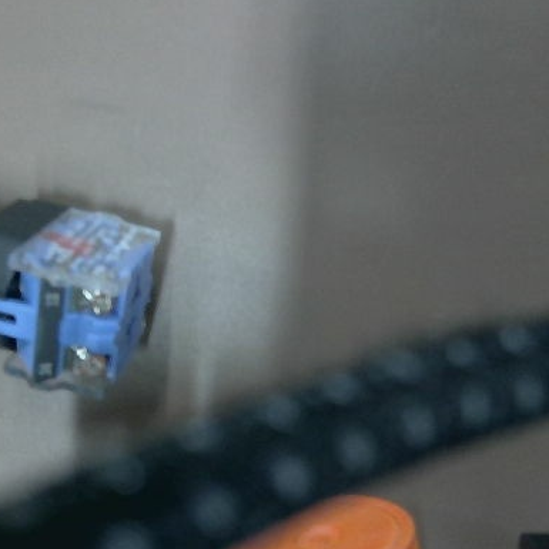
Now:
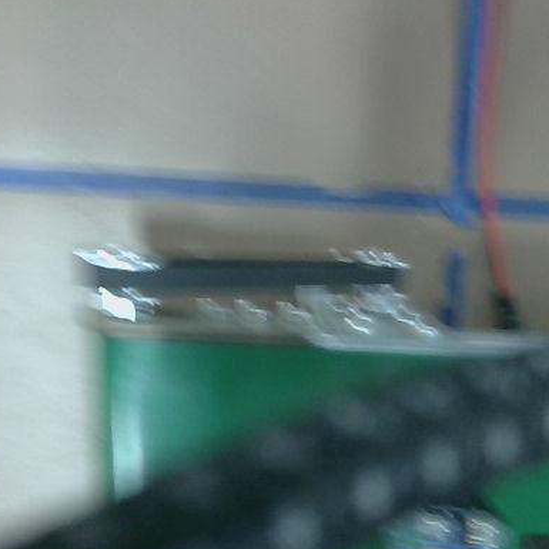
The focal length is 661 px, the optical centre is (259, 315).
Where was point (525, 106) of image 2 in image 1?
out of view
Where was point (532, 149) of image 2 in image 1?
out of view
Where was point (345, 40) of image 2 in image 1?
out of view
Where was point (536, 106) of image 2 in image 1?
out of view
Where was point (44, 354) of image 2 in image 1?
out of view
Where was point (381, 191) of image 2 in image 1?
out of view
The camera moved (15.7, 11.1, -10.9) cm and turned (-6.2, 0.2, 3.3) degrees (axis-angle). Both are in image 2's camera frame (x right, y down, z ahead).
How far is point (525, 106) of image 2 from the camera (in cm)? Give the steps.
In image 1: out of view, so can't triangulate
Depth: about 29.5 cm
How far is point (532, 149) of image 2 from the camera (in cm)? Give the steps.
In image 1: out of view, so can't triangulate
Depth: about 29.9 cm
